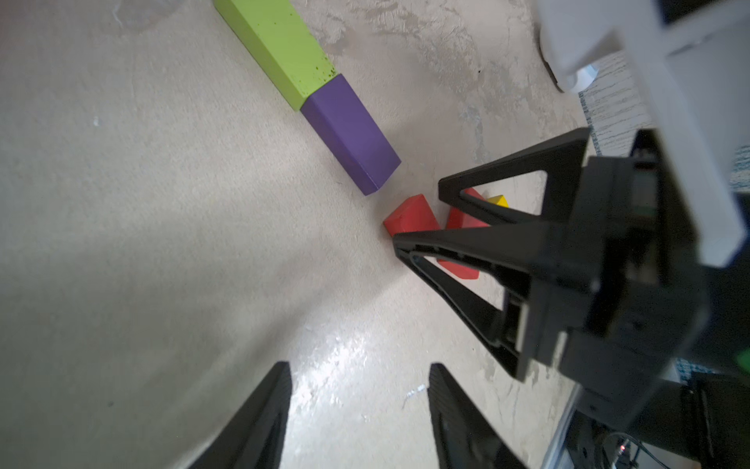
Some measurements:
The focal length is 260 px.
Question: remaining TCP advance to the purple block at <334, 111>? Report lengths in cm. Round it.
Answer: Around 9 centimetres

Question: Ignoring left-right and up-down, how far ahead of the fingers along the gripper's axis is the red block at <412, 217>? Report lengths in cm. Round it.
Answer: Around 9 centimetres

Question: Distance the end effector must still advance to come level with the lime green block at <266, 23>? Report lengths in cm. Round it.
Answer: Around 10 centimetres

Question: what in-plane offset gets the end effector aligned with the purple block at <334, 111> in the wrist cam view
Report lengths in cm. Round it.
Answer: Left: 2 centimetres, up: 8 centimetres

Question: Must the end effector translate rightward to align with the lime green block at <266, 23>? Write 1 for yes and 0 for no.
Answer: 0

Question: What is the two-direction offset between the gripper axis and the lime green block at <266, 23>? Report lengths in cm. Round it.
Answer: Left: 5 centimetres, up: 11 centimetres

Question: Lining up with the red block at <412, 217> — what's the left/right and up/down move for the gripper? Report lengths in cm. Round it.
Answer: Right: 3 centimetres, up: 2 centimetres

